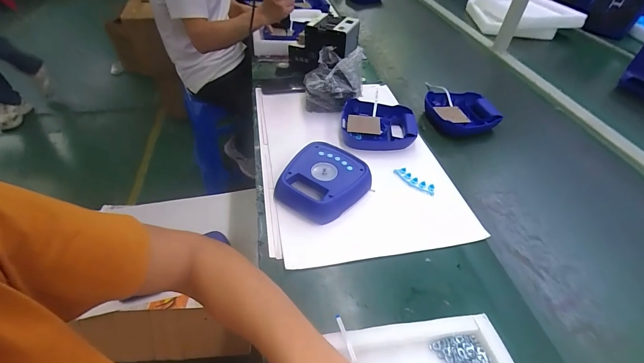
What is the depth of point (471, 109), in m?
0.837
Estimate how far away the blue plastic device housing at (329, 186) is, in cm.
62.1
